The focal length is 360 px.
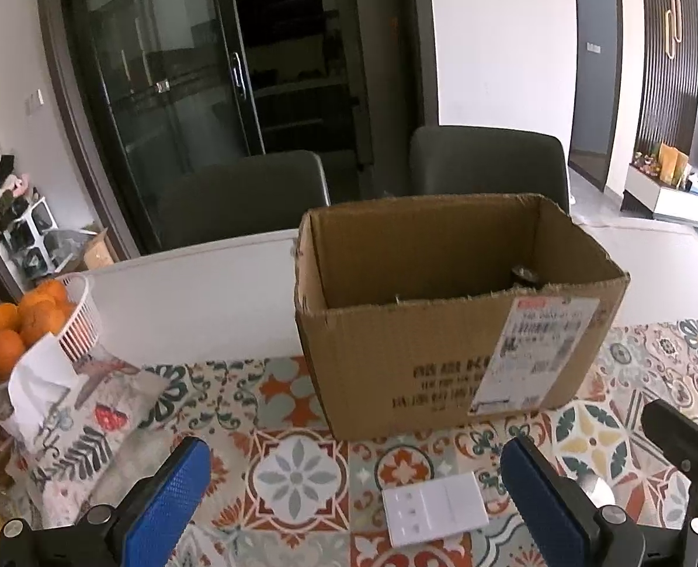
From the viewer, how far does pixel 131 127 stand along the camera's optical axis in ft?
4.342

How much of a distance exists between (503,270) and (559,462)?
0.678ft

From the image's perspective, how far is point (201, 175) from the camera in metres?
0.658

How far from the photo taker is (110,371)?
322mm

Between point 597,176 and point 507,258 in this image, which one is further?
point 597,176

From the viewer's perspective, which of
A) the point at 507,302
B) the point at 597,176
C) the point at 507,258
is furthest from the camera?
the point at 597,176

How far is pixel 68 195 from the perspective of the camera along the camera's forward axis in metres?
1.356

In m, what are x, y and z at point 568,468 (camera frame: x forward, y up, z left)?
(0.240, -0.154, -0.194)

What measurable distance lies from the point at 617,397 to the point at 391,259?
0.282 m

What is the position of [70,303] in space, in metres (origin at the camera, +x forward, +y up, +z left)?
(0.473, -0.012, 0.468)

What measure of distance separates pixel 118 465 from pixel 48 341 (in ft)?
0.494

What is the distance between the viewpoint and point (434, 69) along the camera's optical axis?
1.139 metres

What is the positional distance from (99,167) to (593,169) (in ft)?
12.580

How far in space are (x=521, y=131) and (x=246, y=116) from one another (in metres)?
1.078

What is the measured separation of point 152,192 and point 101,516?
1816mm

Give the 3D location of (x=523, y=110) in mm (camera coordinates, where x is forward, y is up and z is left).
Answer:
(1224, 733, -691)

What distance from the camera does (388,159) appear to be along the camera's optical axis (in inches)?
63.00

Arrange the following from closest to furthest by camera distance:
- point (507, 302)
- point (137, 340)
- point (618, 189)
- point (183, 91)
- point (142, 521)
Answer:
point (142, 521), point (507, 302), point (137, 340), point (183, 91), point (618, 189)

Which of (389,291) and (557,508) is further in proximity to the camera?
(389,291)

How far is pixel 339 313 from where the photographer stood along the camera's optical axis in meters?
0.203

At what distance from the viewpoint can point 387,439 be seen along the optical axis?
294mm

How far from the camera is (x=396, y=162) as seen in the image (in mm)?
1604
